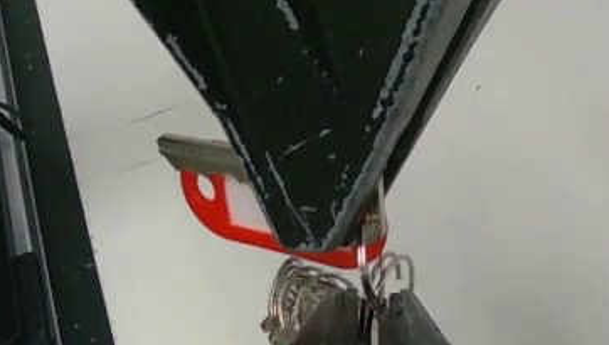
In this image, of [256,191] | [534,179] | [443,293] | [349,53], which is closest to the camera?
[349,53]

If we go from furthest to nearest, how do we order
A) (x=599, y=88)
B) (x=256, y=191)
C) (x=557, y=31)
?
1. (x=557, y=31)
2. (x=599, y=88)
3. (x=256, y=191)

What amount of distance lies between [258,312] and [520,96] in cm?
22.5

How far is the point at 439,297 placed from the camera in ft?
1.31

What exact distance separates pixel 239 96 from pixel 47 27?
0.53m

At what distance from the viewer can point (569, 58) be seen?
0.49 m

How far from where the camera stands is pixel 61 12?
616mm

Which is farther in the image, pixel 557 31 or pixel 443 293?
pixel 557 31

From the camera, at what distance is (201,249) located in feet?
1.46

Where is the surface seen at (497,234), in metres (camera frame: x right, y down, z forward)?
(0.114, 0.037, 0.417)

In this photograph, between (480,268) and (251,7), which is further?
(480,268)

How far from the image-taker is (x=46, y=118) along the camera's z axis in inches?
21.66

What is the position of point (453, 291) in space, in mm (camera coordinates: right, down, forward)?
(84, 67, 400)

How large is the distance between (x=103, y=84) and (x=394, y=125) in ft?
1.56

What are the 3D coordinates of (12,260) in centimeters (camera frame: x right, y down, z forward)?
(-17.9, 5.5, 46.6)

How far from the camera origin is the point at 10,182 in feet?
1.68

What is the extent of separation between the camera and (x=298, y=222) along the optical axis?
131mm

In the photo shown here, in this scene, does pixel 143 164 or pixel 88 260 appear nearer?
pixel 88 260

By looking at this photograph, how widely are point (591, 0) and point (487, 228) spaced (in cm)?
21.6

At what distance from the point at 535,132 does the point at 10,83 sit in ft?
1.29

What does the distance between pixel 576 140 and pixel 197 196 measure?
35.3 cm

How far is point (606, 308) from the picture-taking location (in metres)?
0.38

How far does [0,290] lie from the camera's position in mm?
447
